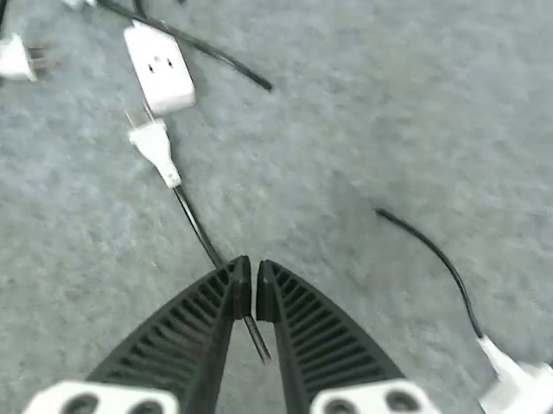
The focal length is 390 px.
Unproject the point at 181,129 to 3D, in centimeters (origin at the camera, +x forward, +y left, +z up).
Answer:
(26.1, 6.9, 5.2)

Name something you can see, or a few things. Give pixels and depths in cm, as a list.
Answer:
- mat (415, 103): 30.1 cm
- socket (160, 70): 24.0 cm
- loose plug (154, 142): 25.2 cm

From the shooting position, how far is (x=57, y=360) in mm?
234

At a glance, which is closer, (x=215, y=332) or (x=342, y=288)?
(x=215, y=332)

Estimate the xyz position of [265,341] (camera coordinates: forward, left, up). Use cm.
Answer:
(26.0, 1.3, -8.9)

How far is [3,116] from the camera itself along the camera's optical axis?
23.8cm

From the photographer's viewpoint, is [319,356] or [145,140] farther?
[145,140]

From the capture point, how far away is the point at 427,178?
297 millimetres

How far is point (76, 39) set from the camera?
25.1cm

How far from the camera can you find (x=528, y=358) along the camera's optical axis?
304mm

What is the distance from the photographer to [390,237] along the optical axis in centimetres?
28.7

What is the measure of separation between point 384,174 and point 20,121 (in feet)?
0.80

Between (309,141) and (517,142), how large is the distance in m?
0.18

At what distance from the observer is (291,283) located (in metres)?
0.12

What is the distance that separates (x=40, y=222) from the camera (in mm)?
238

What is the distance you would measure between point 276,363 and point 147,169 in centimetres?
15.4

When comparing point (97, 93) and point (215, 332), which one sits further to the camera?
point (97, 93)

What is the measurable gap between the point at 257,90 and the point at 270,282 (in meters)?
0.19
